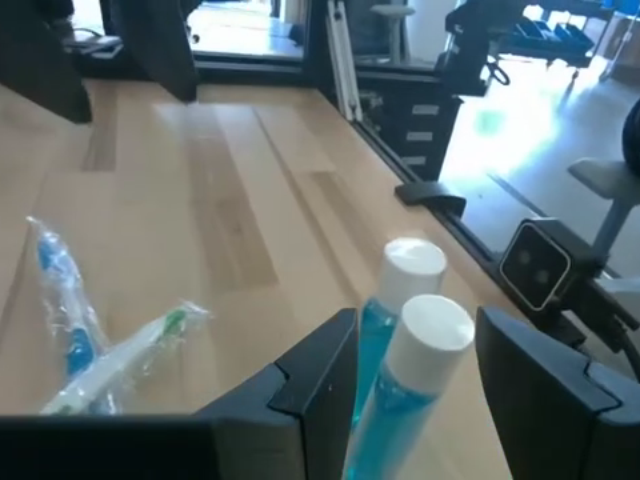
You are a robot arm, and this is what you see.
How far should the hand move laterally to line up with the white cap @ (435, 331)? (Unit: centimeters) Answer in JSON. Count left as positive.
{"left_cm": -0.5}
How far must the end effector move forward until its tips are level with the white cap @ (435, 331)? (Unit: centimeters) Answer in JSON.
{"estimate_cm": 1.1}
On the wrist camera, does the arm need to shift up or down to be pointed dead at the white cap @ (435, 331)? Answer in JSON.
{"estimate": "down"}
